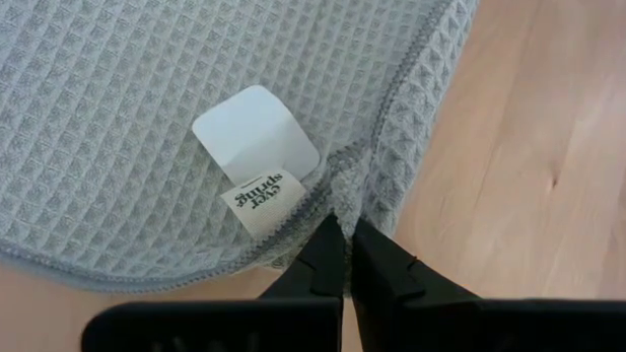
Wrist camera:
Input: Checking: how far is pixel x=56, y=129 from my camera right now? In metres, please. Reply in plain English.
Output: The camera sees pixel x=56, y=129 at a depth of 0.123 m.
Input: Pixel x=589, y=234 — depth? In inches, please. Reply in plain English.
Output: The z-distance from the camera to pixel x=589, y=234 is 7.6 in.
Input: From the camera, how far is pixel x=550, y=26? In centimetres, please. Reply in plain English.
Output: The camera sees pixel x=550, y=26 at a depth of 19.8 cm.
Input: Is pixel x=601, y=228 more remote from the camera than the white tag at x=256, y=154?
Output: yes
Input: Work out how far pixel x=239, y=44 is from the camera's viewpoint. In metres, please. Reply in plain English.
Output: The camera sees pixel x=239, y=44 at a depth of 0.143 m.
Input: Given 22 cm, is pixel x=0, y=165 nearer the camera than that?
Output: yes
